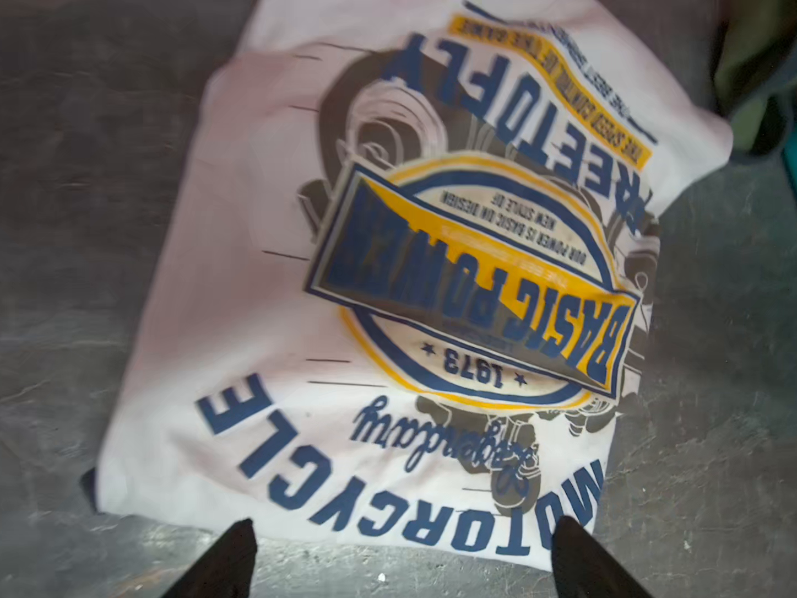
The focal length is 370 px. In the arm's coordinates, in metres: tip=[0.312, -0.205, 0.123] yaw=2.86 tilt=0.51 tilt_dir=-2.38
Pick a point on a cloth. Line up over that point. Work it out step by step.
Cloth: at (386, 363)
Going straight down, the gripper lands at: (351, 439)
Error right in the image ≈ 0.017 m
Error up in the image ≈ 0.033 m
Image right, in the arm's axes = (cos(yaw), sin(yaw)) = (cos(2.86), sin(2.86)) = (-0.961, 0.278)
Image up, in the arm's axes = (-sin(yaw), cos(yaw)) = (-0.278, -0.961)
Move = error right · image right + error up · image up = 0.017 · (-0.961, 0.278) + 0.033 · (-0.278, -0.961) = (-0.026, -0.027) m
Target = tip + move = (0.312, -0.205) + (-0.026, -0.027) = (0.286, -0.232) m
Length of the move = √((-0.026)² + (-0.027)²) = 0.037 m
Lined up before the move (within 0.02 m)? 0.037 ≥ 0.02, so no
